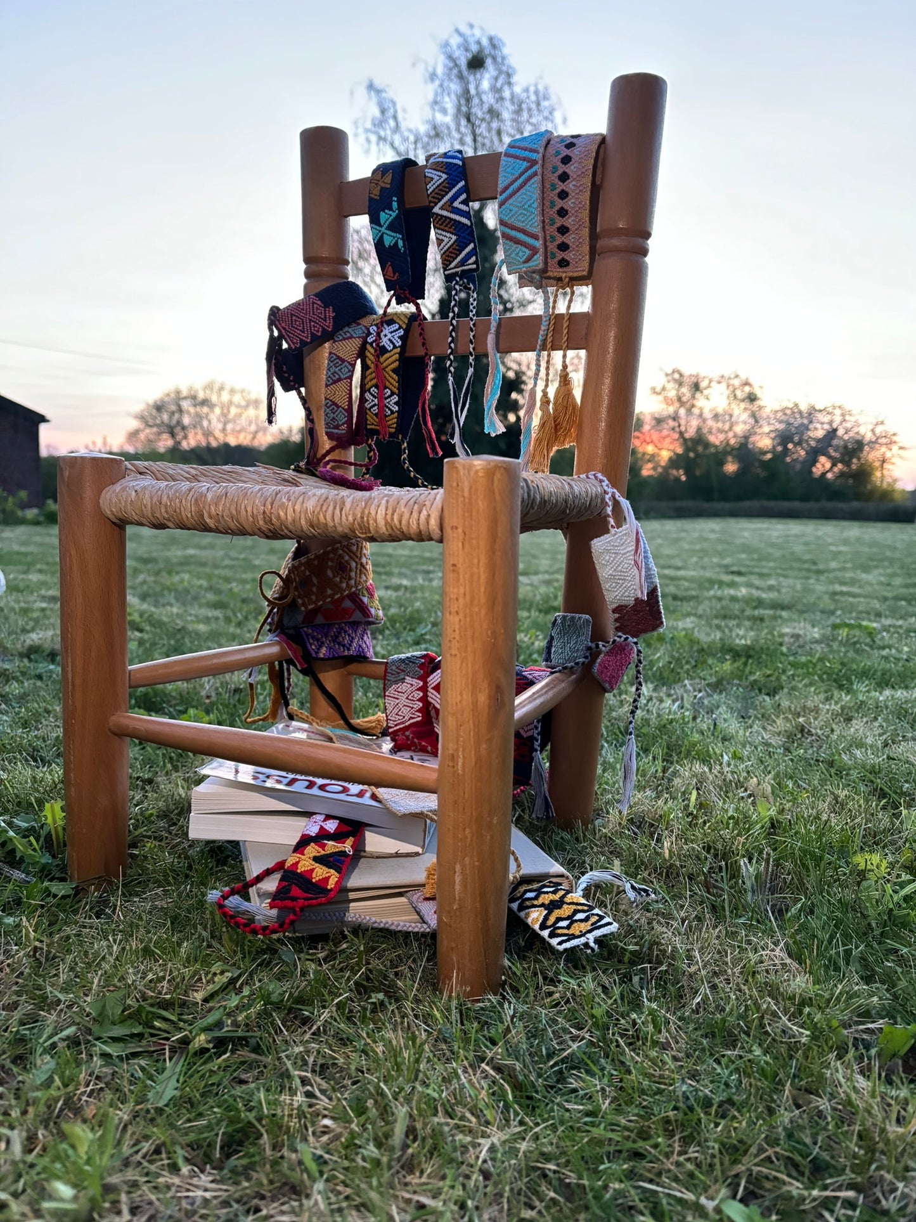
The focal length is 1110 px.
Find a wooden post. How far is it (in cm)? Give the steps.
Pixel: (605, 402)
Edge pixels: (568, 824), (641, 72)
Size in pixels = √((641 − 568)² + (824 − 72)²) = 756 px
Physical size ≈ 54.1 cm
Depth = focal length × physical size / size in pixels = 1110 × 54.1 / 756 = 79.4 cm
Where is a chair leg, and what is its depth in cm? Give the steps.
Pixel: (477, 721)
Edge pixels: (469, 996), (483, 457)
Size in pixels = √((483 − 469)² + (996 − 457)²) = 539 px
Physical size ≈ 29.9 cm
Depth = focal length × physical size / size in pixels = 1110 × 29.9 / 539 = 61.6 cm
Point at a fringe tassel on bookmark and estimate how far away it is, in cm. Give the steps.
Pixel: (545, 416)
Edge pixels: (540, 472), (554, 292)
Size in pixels = √((554 − 540)² + (472 − 292)²) = 181 px
Physical size ≈ 13.8 cm
Depth = focal length × physical size / size in pixels = 1110 × 13.8 / 181 = 84.6 cm
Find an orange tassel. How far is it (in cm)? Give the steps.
Pixel: (566, 392)
Edge pixels: (561, 449), (567, 284)
Size in pixels = √((567 − 561)² + (449 − 284)²) = 165 px
Physical size ≈ 12.4 cm
Depth = focal length × physical size / size in pixels = 1110 × 12.4 / 165 = 83.4 cm
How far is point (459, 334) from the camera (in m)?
0.860
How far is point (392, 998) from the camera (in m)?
0.652
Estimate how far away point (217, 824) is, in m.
0.753
